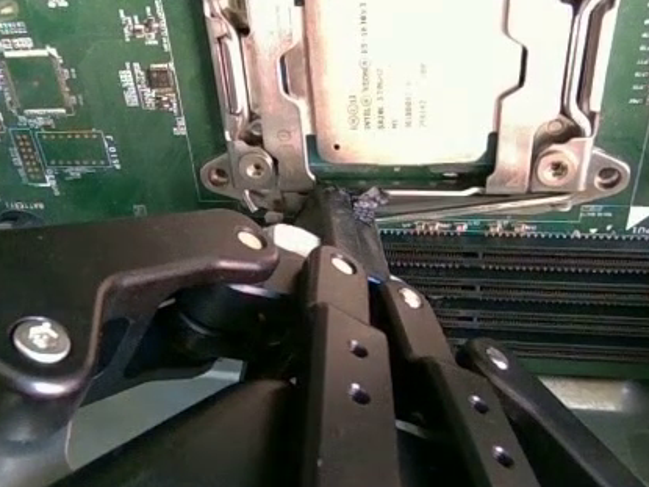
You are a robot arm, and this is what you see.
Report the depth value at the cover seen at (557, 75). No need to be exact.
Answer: about 13 cm
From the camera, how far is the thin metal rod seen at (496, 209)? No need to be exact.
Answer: about 15 cm
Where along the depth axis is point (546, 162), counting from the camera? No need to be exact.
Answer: about 14 cm
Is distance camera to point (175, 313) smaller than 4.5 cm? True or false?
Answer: false
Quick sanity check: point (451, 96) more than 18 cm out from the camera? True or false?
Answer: false
